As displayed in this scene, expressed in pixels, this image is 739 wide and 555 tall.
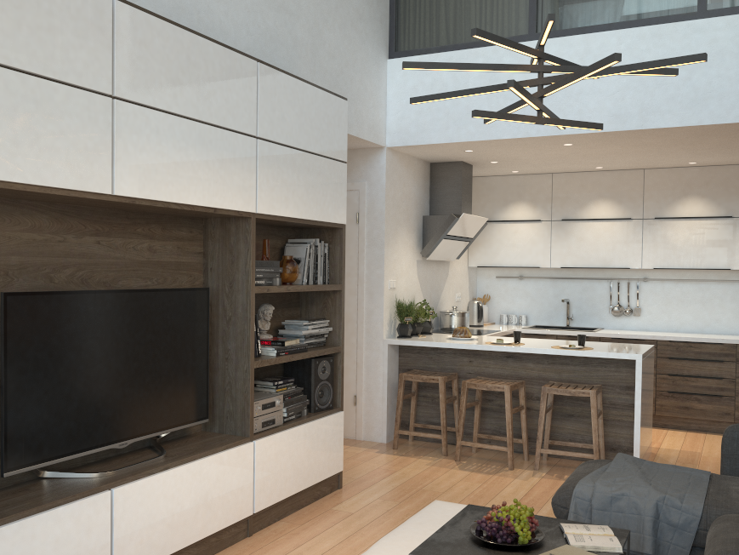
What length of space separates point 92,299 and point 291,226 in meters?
1.67

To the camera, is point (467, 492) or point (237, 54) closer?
point (237, 54)

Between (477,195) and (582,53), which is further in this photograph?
(477,195)

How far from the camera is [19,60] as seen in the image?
260 centimetres

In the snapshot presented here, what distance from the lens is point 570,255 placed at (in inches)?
296

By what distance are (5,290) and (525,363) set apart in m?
3.97

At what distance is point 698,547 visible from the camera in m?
3.32

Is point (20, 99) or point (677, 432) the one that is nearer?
point (20, 99)

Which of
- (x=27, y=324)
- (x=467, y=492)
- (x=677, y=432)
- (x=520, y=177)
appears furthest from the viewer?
(x=520, y=177)

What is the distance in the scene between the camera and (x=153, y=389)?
3.50 meters

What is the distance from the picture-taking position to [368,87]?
5813mm

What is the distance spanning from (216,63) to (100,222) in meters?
0.93

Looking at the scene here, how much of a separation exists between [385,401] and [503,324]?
7.65ft

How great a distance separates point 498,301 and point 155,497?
18.1 ft

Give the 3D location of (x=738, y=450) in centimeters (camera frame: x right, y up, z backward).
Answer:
(186, -87, -382)

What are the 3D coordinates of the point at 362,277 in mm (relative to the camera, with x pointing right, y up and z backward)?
(-56, -4, -6199)

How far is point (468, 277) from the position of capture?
8.01 meters

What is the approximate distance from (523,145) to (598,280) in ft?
7.67

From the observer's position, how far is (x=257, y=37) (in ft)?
14.7

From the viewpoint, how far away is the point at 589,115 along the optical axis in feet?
17.8

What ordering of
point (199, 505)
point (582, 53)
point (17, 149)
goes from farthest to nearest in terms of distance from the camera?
point (582, 53), point (199, 505), point (17, 149)

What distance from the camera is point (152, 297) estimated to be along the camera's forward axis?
3490mm

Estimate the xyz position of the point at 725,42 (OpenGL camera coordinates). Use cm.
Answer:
(233, 153, -503)
